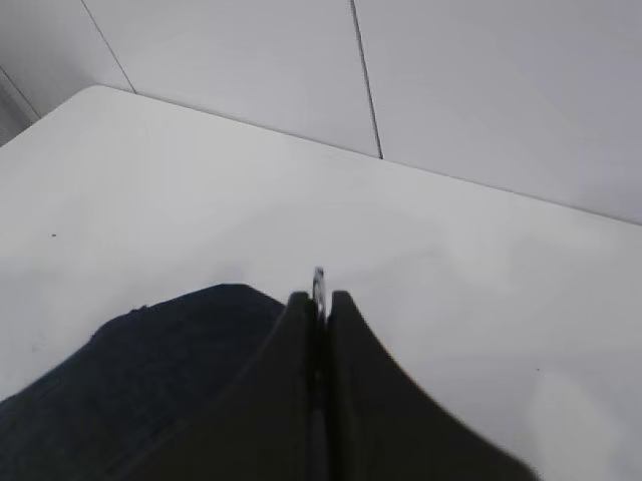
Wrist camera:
Seen from the camera, pixel column 195, row 252 lies at a depth of 18 inches.
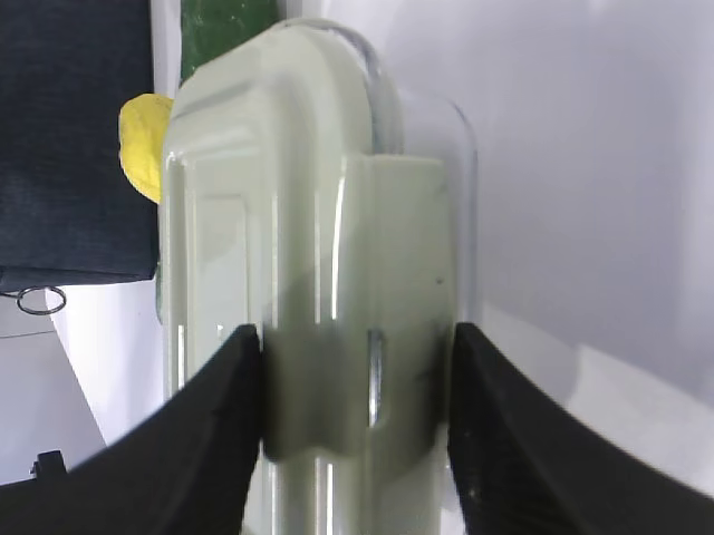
Seen from the camera, pixel column 682, row 77 lies at a depth of 4 inches.
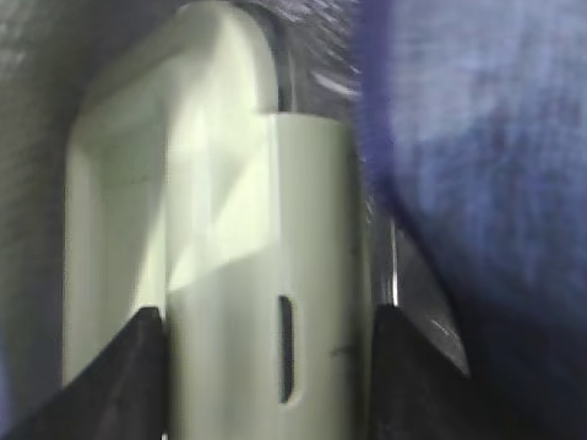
Seen from the camera, pixel column 371, row 396 lies at a depth of 4 inches.
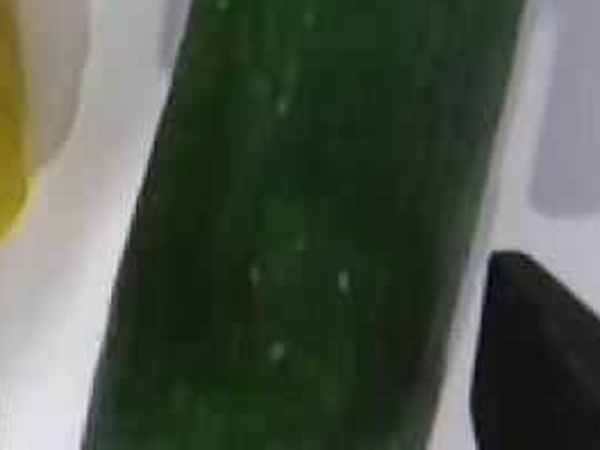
Seen from the camera, pixel column 48, row 321 lies at a depth of 8 inches.
